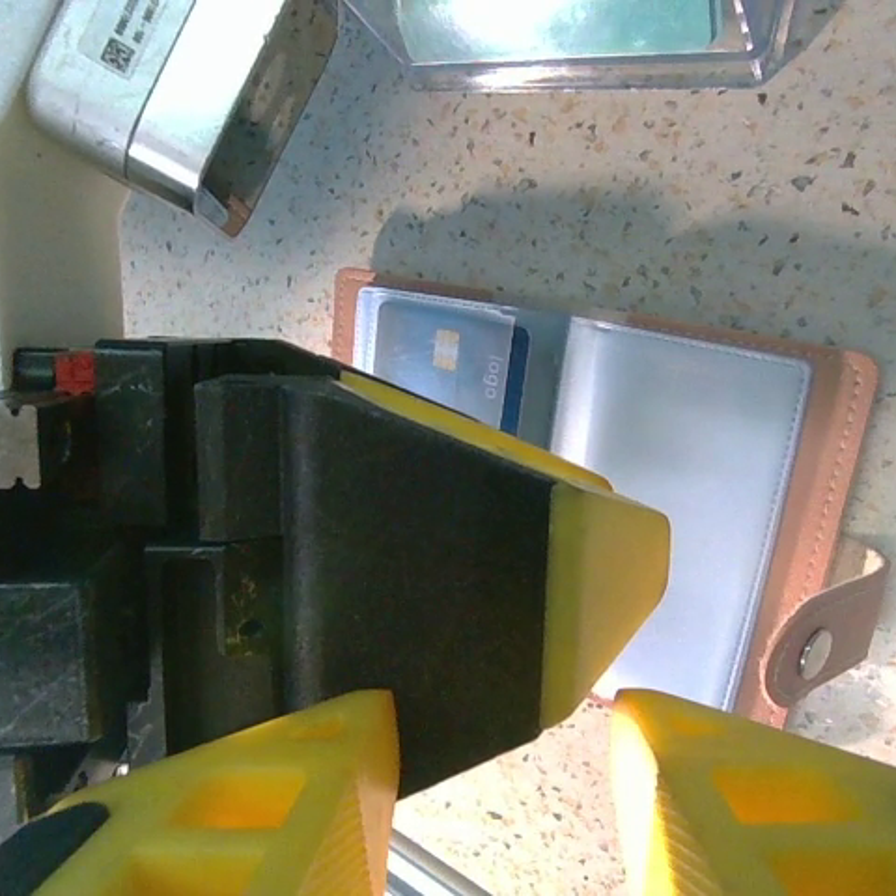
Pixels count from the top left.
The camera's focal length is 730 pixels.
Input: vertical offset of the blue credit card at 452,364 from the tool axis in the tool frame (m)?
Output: 0.004 metres up.
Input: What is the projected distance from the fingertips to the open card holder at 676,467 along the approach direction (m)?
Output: 0.089 metres.
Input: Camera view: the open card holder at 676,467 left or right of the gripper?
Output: Right.
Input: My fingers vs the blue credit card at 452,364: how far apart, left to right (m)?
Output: 0.013 metres to the left.
